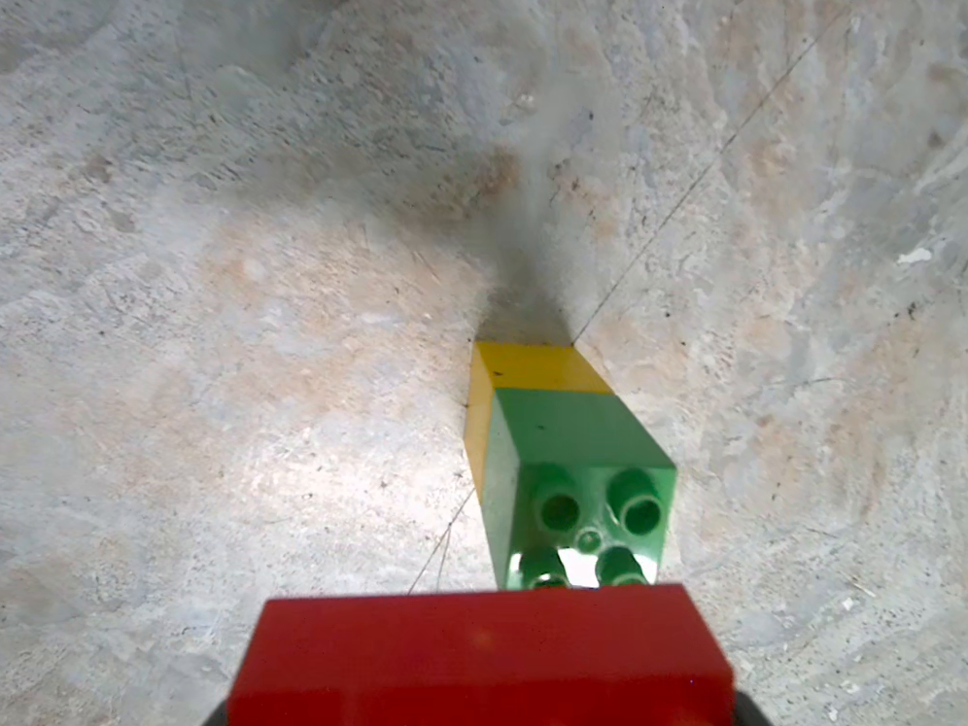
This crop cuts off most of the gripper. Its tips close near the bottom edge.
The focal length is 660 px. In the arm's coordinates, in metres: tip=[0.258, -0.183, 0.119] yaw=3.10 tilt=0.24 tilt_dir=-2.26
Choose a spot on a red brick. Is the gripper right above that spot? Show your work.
Red brick: pixel (475, 650)
Going straight down, the gripper lands at: (484, 719)
Offset right in the image: about -0.002 m
Offset up in the image: about 0.015 m
Image right, in the arm's axes = (cos(yaw), sin(yaw)) = (cos(3.10), sin(3.10)) = (-0.999, 0.042)
Image up, in the arm's axes = (-sin(yaw), cos(yaw)) = (-0.042, -0.999)
Move = offset right * image right + offset up * image up = -0.002 * (-0.999, 0.042) + 0.015 * (-0.042, -0.999) = (0.001, -0.015) m
Goal = tip + move = (0.258, -0.183) + (0.001, -0.015) = (0.259, -0.198) m
Length of the move = sqrt(0.001^2 + (-0.015)^2) = 0.015 m
Lined up (within 0.02 m)? 0.015 < 0.02, so yes
